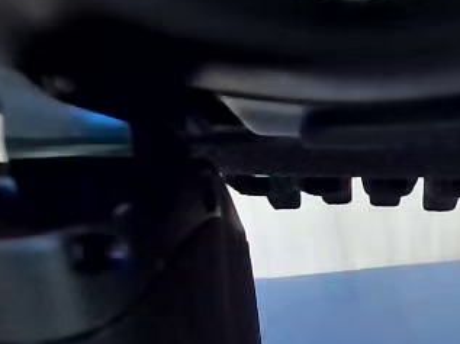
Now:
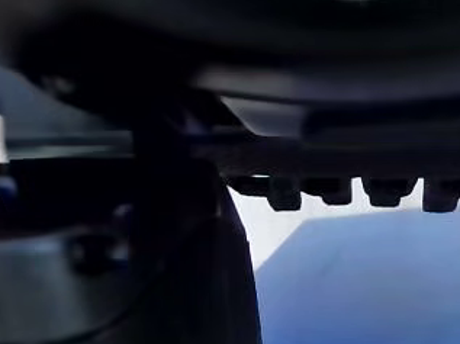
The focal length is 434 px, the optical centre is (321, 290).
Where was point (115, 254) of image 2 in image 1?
on the gripper
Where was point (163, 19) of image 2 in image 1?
on the gripper
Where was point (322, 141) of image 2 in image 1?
on the gripper
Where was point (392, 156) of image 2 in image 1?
on the gripper
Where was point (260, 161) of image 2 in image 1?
on the gripper
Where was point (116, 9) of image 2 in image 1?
on the gripper
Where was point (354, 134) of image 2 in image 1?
on the gripper
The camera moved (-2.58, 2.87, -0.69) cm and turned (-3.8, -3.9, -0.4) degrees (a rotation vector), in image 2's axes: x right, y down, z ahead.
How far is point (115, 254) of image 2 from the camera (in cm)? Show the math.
In image 1: it moves with the camera, so can't triangulate
Estimated depth ≈ 4.0 cm
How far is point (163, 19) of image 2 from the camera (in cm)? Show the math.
In image 1: it moves with the camera, so can't triangulate
Estimated depth ≈ 4.3 cm
